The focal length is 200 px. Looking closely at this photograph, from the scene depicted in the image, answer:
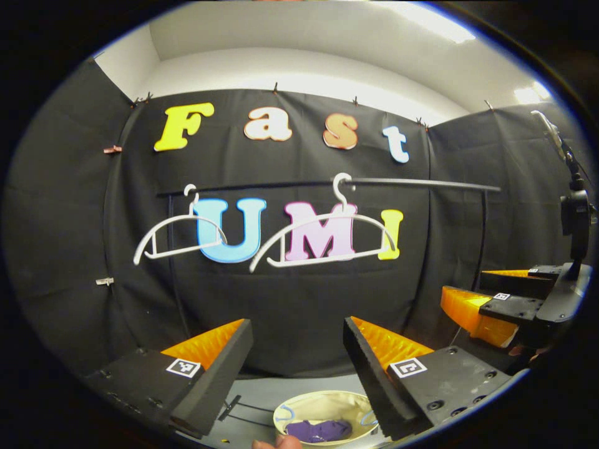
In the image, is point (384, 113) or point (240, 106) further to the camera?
point (384, 113)

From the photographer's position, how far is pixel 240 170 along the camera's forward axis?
84.3cm

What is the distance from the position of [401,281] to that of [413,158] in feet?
2.827

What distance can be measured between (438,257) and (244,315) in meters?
1.142

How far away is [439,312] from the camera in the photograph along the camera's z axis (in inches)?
34.55

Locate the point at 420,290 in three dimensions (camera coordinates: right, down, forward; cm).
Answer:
(77.7, 47.4, 104.2)

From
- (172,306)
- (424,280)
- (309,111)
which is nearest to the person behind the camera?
(172,306)

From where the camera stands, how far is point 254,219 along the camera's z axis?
0.843 meters

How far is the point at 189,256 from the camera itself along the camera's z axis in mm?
777

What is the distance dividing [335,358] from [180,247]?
3.719 ft

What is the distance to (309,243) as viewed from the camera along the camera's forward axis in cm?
89.4

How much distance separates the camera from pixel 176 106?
0.734 meters

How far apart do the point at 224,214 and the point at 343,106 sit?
94.9 cm

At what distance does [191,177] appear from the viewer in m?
0.785

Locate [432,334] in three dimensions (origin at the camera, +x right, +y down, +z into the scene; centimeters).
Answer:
(83.3, 77.4, 85.4)

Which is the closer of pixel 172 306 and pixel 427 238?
pixel 172 306

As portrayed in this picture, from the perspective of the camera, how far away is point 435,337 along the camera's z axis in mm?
824
